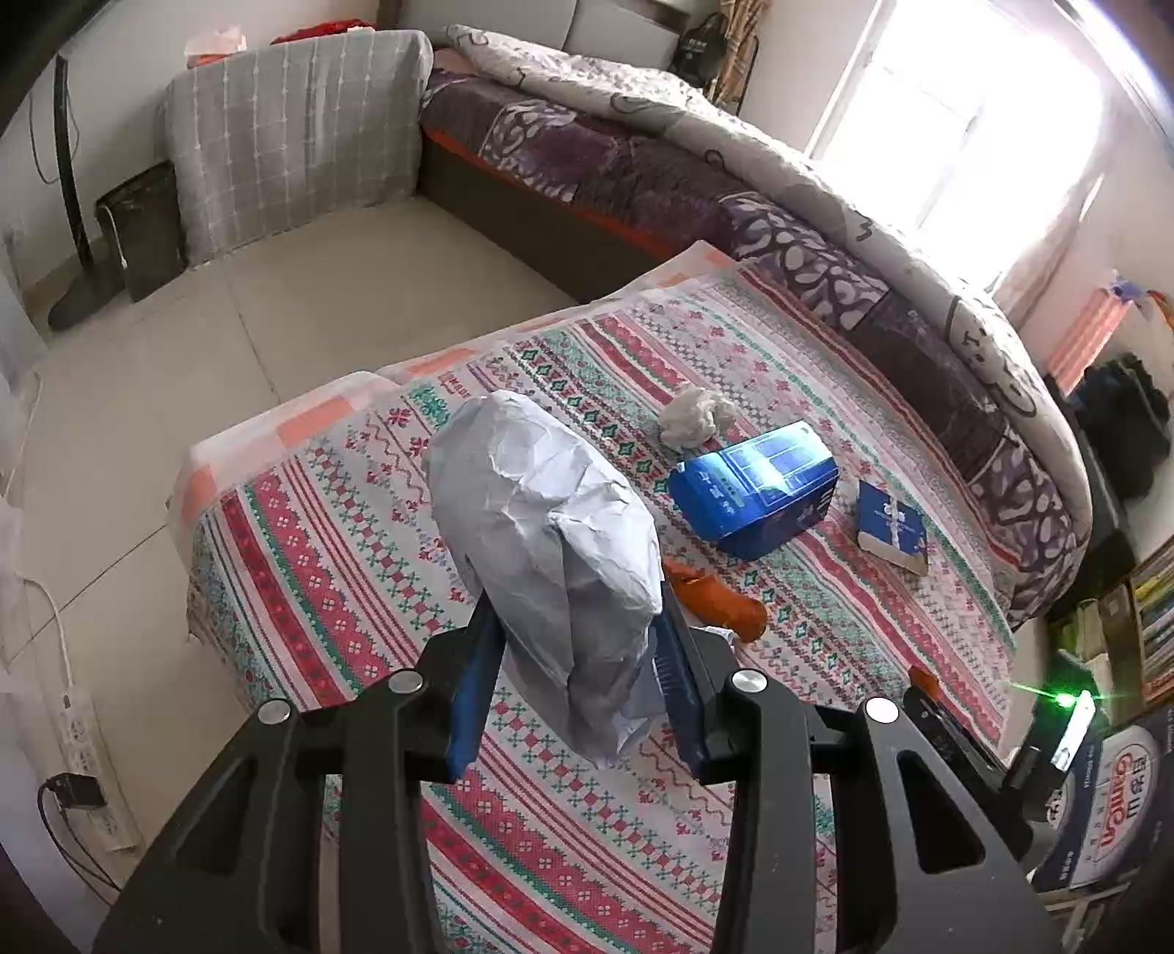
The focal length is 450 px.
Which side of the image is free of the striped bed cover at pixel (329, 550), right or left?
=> Right
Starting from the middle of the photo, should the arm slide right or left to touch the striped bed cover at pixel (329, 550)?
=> Left
